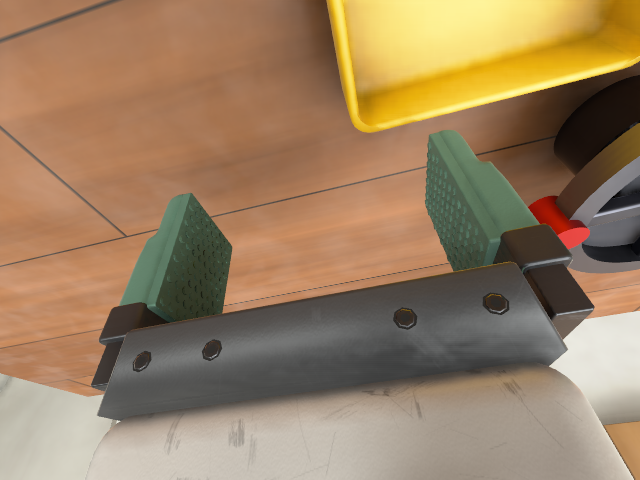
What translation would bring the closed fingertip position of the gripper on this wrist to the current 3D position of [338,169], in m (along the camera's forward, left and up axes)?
(0.058, -0.014, 0.027)

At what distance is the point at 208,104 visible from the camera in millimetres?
152

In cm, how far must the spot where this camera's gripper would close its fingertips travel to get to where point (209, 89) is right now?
7.8

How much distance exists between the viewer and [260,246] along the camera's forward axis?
241 mm

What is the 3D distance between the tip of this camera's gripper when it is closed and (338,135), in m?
0.06

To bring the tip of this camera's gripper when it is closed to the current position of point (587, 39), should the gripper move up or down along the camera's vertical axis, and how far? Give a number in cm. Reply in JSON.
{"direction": "up", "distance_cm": 7.1}

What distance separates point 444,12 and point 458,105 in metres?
0.04

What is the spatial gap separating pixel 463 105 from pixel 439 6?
0.04 meters

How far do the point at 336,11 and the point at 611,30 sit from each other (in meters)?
0.12

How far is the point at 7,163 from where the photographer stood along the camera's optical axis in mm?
169

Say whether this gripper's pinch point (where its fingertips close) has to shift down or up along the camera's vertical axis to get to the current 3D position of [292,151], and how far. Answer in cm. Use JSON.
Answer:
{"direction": "up", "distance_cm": 3.4}

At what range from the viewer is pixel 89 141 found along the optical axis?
0.533ft

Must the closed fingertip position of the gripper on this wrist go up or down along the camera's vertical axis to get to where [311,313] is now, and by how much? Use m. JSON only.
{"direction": "down", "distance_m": 0.034}

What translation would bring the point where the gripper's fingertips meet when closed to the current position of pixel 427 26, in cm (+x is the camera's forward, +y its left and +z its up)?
(-0.1, -4.9, 7.5)

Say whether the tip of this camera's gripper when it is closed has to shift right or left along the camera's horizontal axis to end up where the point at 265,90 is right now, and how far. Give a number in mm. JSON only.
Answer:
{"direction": "left", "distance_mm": 25}

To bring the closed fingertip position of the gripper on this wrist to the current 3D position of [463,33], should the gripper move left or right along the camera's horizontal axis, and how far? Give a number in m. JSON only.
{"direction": "right", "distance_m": 0.066}

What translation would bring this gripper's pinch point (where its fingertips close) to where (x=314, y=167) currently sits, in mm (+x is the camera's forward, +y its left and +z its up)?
(56, 1, 27)

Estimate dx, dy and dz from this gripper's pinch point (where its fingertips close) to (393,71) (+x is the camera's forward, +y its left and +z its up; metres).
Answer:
(0.012, -0.037, 0.063)

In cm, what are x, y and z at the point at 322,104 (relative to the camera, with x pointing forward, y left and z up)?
(15.6, -0.1, 7.1)

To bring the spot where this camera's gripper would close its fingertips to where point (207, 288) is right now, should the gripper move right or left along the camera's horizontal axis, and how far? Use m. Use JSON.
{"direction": "left", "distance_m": 0.042}
